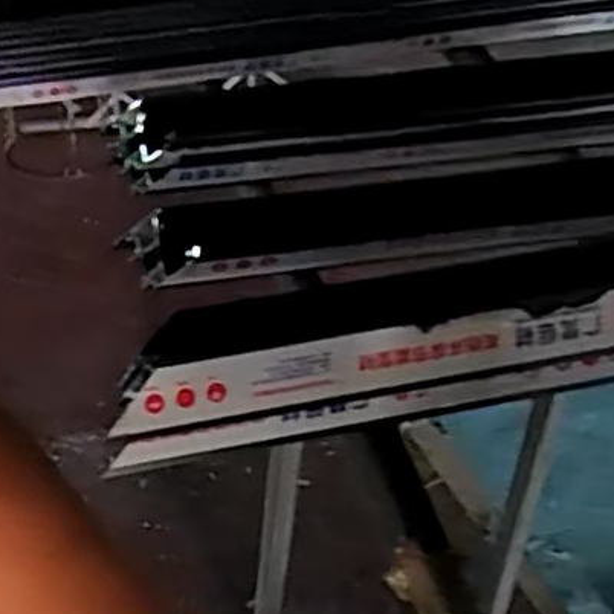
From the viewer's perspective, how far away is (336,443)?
1836 mm

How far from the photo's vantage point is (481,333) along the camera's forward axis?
654 mm

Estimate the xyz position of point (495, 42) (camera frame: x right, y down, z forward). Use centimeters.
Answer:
(22.4, -32.3, 123.9)

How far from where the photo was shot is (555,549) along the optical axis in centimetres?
170.8

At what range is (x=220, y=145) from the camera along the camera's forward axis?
2.953ft

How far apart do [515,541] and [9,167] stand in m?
2.079

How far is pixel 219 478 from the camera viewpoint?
6.039 ft

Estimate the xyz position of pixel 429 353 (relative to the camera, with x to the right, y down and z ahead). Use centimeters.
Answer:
(7.8, 3.1, 64.4)

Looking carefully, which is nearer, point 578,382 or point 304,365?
point 304,365

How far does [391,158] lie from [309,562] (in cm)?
113.6

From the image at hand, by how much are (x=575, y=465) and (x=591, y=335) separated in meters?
1.219

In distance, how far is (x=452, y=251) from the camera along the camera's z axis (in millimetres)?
826

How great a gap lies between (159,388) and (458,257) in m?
0.335

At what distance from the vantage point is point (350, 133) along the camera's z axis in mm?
928

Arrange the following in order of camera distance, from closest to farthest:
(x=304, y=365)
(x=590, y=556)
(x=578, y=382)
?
1. (x=304, y=365)
2. (x=578, y=382)
3. (x=590, y=556)

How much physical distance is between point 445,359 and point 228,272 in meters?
0.219

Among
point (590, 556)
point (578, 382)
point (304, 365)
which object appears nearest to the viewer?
point (304, 365)

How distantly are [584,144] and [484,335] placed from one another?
408 mm

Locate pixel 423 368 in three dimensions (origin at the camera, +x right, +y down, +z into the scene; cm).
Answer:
(7.5, 4.1, 64.6)

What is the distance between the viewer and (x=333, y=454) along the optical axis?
1848 millimetres

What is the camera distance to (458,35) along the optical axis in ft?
3.955

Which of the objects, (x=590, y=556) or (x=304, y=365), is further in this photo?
(x=590, y=556)
